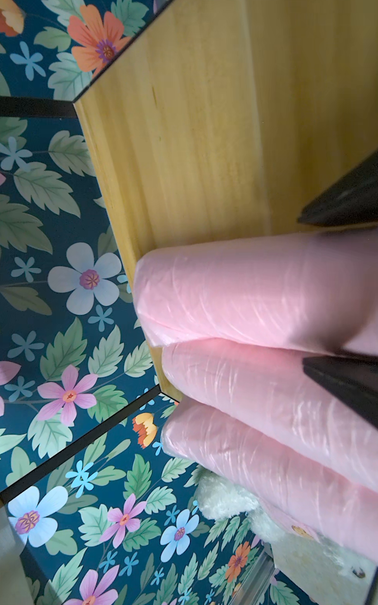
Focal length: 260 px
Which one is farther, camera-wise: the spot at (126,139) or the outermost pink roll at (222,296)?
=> the spot at (126,139)
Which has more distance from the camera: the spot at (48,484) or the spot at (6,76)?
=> the spot at (48,484)
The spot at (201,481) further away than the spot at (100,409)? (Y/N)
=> Y
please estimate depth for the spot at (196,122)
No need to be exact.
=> 14 centimeters
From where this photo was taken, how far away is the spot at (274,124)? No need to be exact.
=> 12 centimeters
